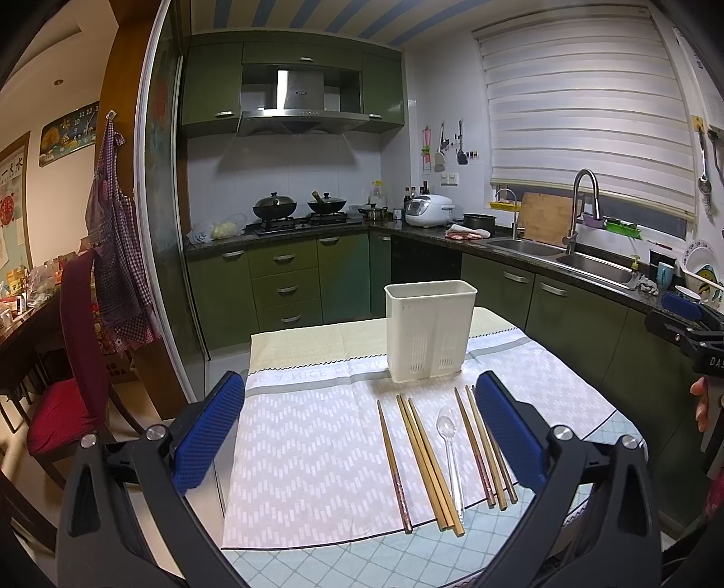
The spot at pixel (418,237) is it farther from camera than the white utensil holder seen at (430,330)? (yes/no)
Yes.
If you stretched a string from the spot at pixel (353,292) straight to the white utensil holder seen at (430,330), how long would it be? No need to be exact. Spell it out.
One hundred seventy-one centimetres.
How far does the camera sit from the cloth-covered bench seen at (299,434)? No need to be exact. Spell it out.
Thirty-five centimetres.
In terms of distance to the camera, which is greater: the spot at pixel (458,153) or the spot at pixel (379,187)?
The spot at pixel (379,187).
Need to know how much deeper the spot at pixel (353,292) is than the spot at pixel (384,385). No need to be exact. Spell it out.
One hundred seventy centimetres.
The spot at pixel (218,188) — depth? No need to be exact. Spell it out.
One hundred ninety-one centimetres.
